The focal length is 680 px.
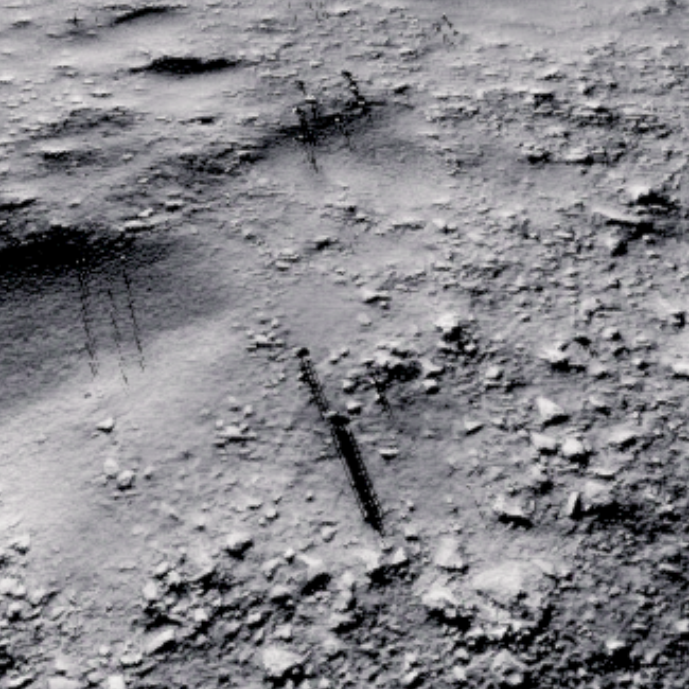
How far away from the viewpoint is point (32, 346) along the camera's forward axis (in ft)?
7.64

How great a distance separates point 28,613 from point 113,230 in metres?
1.49

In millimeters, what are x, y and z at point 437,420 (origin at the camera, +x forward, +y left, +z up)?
(2173, -261, -208)

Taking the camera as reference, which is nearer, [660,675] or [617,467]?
[660,675]

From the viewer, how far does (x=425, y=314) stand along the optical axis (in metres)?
2.47

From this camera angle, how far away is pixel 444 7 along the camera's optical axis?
4.86 m

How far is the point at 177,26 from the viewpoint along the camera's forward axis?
4.36m

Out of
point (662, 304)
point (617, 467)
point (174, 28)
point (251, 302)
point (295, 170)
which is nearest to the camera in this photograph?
point (617, 467)

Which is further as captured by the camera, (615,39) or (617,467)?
(615,39)

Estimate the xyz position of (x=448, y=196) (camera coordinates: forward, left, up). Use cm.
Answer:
(302, -44, 67)

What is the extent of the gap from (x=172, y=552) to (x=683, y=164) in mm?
2906

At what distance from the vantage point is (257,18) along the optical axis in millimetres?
4541

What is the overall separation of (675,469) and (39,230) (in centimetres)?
238

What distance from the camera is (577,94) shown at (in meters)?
3.87

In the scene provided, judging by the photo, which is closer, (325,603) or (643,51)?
(325,603)

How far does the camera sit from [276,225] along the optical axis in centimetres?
276

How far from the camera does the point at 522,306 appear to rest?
255 cm

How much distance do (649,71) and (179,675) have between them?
4120 mm

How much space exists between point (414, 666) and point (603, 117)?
9.82 feet

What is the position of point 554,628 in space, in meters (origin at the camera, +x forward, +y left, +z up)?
(1.83, -0.47, -0.64)

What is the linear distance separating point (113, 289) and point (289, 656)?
1.40 m

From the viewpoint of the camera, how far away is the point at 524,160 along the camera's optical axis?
330 centimetres

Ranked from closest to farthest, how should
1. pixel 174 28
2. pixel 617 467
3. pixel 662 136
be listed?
pixel 617 467 < pixel 662 136 < pixel 174 28
